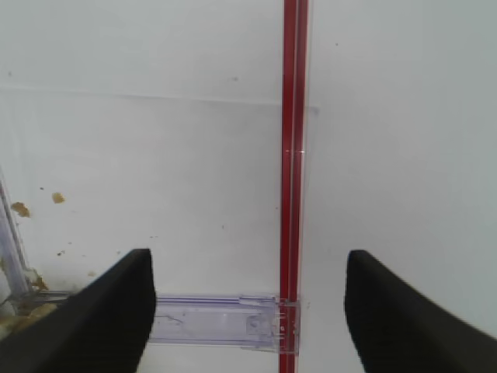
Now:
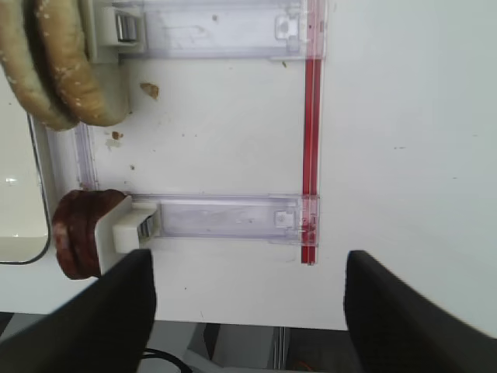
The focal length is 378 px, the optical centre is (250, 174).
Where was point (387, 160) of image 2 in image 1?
out of view
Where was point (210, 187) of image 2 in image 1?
out of view
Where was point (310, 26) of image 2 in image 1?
[283, 321]
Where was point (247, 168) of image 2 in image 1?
out of view
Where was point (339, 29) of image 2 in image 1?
[313, 325]
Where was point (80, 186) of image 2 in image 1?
out of view
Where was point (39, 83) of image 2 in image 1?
out of view
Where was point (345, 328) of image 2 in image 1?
on the gripper
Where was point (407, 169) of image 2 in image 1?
out of view
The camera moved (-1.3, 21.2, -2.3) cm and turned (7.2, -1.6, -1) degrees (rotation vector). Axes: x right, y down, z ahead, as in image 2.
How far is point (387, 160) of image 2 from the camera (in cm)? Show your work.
In image 1: out of view, so can't triangulate
Estimated depth ~ 26.2 cm
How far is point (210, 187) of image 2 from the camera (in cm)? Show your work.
In image 1: out of view, so can't triangulate
Estimated depth ~ 27.8 cm
